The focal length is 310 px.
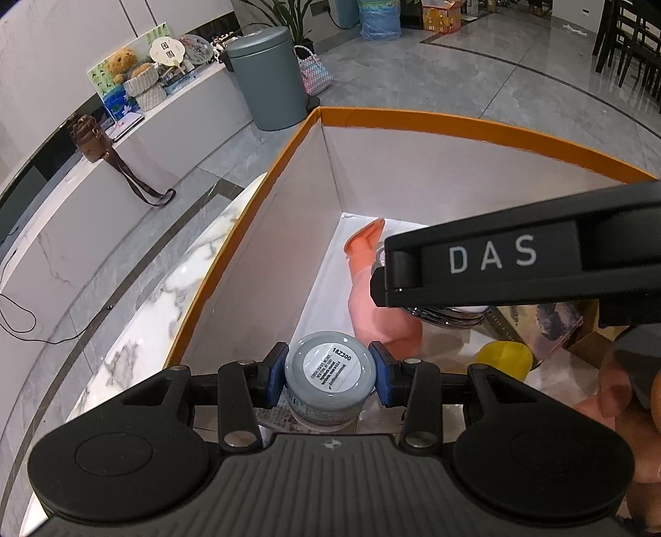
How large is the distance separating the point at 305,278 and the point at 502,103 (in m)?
1.298

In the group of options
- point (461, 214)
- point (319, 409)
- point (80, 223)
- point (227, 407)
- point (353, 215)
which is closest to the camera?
point (227, 407)

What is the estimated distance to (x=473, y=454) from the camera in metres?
0.050

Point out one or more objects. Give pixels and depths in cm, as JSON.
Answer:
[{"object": "brown bag", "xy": [89, 138], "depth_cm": 71.2}, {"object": "woven pink basket", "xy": [313, 74], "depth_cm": 114.4}, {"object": "round fan", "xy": [165, 51], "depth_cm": 84.4}, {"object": "teddy bear", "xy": [122, 62], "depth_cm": 71.9}, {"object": "low white ledge", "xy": [155, 146], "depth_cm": 91.2}]

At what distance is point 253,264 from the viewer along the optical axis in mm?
159

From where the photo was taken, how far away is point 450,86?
44.06 inches

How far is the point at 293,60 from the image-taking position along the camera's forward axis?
0.920 metres

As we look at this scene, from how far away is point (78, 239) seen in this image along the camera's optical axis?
814 millimetres

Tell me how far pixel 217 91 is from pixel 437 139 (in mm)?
1145

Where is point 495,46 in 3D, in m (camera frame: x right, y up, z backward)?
(1.093, 1.517, -1.391)

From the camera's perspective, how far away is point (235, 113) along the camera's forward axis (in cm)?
110.6

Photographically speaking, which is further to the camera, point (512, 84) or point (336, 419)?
point (512, 84)

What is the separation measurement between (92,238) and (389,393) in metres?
1.179

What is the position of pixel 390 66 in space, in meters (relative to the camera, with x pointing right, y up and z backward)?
(0.306, 1.085, -1.306)

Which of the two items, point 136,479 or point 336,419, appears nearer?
point 136,479

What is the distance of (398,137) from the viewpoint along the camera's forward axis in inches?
7.54

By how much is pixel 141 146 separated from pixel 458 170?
3.560ft

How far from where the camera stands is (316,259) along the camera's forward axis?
240 mm
